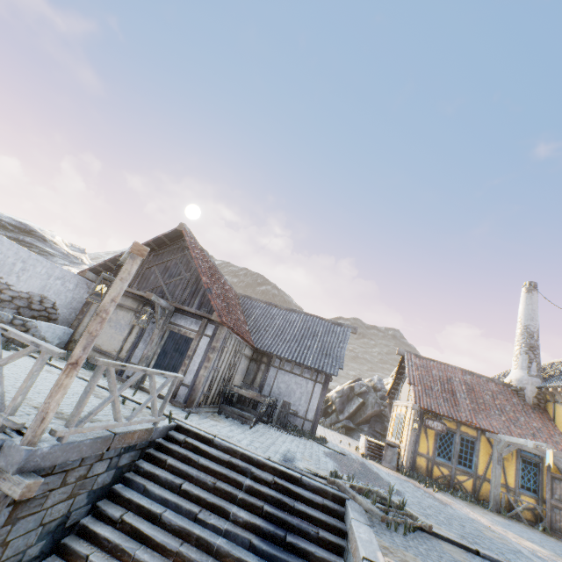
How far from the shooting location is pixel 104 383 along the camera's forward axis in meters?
8.62

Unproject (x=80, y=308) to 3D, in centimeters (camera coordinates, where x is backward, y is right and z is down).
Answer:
(-1127, -804, 111)

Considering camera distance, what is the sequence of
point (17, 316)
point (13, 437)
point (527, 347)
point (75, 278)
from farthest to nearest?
1. point (527, 347)
2. point (75, 278)
3. point (17, 316)
4. point (13, 437)

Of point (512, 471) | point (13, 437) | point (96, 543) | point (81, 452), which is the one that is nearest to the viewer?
point (13, 437)

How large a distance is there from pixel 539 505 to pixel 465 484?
2.75 m

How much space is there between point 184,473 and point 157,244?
8067 millimetres

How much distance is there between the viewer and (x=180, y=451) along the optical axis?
6418mm

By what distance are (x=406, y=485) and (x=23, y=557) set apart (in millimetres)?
10844

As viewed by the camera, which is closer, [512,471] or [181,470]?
[181,470]

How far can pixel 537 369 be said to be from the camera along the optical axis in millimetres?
14852

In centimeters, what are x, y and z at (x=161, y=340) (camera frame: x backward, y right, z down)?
(-1022, -436, 216)

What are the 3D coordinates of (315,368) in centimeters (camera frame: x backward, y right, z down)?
(-1341, 165, 417)

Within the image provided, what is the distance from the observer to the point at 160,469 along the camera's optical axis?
19.9ft

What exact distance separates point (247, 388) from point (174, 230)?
7.68 m

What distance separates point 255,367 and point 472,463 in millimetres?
10634

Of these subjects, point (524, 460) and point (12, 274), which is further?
point (524, 460)

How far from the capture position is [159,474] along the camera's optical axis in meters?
5.85

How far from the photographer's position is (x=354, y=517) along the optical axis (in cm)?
526

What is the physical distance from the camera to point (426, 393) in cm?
1377

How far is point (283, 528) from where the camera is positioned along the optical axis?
18.0 ft

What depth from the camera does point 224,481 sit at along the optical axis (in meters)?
6.10

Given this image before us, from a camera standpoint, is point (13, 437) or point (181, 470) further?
point (181, 470)

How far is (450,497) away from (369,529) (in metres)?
8.84
